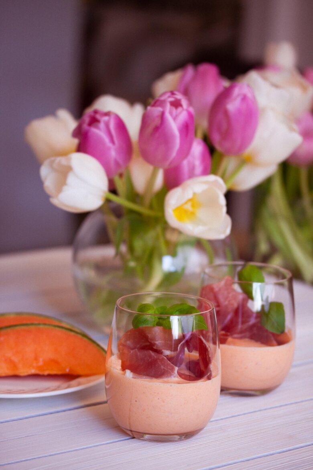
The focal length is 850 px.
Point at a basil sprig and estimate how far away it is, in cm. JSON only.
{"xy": [168, 312], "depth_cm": 62.3}
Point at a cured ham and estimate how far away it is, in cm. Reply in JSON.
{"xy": [165, 353], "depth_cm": 61.3}
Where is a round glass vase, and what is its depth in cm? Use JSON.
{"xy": [135, 260], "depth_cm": 87.1}
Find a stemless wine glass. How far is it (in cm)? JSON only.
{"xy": [163, 365], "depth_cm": 61.7}
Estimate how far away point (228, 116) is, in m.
0.81
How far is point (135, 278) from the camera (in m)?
0.88
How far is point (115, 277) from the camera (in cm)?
89.2
